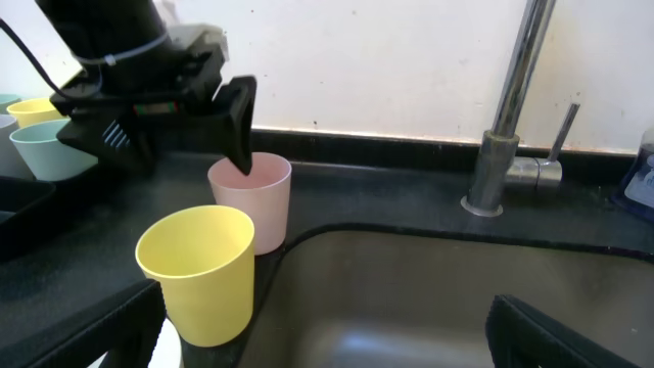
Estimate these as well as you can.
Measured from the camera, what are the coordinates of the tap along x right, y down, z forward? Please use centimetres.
(19.6, -2.0, 36.8)
